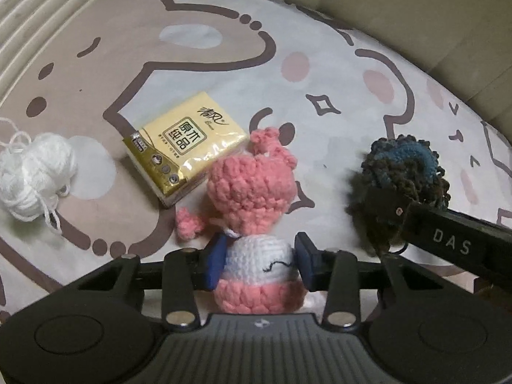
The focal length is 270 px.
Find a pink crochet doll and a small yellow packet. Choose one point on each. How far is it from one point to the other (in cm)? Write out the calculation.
Pink crochet doll: pixel (252, 191), depth ≈ 14.6 cm
Small yellow packet: pixel (173, 151), depth ≈ 17.2 cm
Gap across the image ≈ 5.8 cm
Depth gap = 17.2 - 14.6 = 2.6 cm
Straight-line distance = √(gap across the image² + depth gap²) = √(5.8² + 2.6²) = 6.4 cm
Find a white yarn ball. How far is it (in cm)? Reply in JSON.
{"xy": [34, 173], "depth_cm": 12.6}
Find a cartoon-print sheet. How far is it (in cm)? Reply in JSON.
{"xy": [165, 39], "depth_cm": 24.4}
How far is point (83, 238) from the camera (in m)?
0.160
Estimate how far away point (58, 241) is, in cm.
15.4
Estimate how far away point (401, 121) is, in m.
0.277
